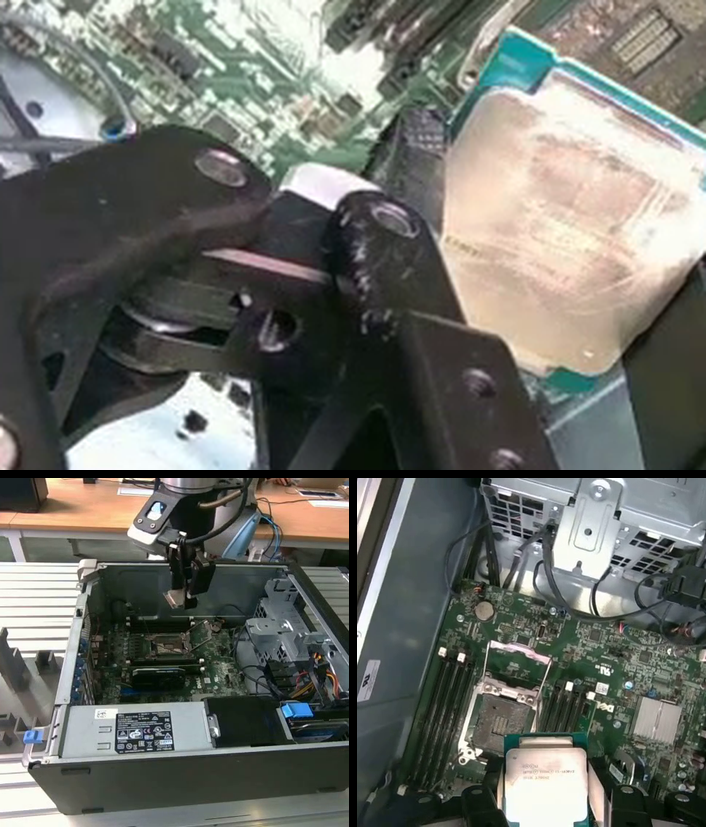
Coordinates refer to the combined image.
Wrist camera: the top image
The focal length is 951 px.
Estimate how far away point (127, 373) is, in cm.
9.9
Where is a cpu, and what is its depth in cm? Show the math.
Pixel: (583, 240)
Opposite edges: (450, 155), (679, 288)
Apparent size = √((679 - 450)² + (288 - 155)²) = 265 px
True size ≈ 4.1 cm
Distance from the camera = focal length · true size / apparent size = 951 · 4.1 / 265 = 14.7 cm
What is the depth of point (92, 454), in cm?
28.0
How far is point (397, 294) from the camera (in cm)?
9.8
